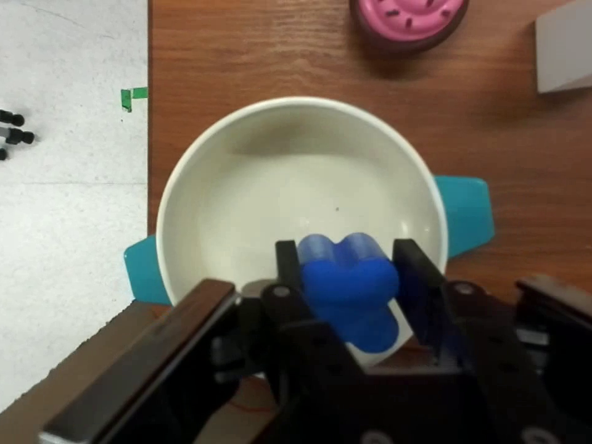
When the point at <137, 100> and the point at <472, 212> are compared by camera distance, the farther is the point at <137, 100>.
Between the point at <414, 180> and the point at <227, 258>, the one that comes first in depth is the point at <414, 180>.
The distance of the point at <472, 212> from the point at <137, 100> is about 93.5 cm.
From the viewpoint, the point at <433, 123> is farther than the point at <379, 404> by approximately 15.9 cm.
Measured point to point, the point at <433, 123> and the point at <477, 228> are 7.5 cm apart.
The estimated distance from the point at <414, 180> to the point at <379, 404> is 12.6 cm.
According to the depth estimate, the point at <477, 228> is 18.7 cm from the camera.
